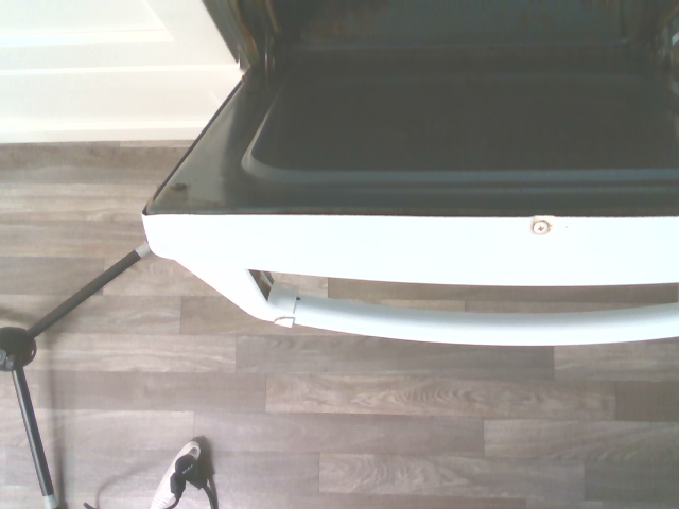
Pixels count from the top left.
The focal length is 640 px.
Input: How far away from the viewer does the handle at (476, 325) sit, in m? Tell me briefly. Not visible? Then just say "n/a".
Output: From where the picture was taken, the handle at (476, 325) is about 0.449 meters away.
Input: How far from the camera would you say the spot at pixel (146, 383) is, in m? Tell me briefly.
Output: The spot at pixel (146, 383) sits 1.104 meters from the camera.
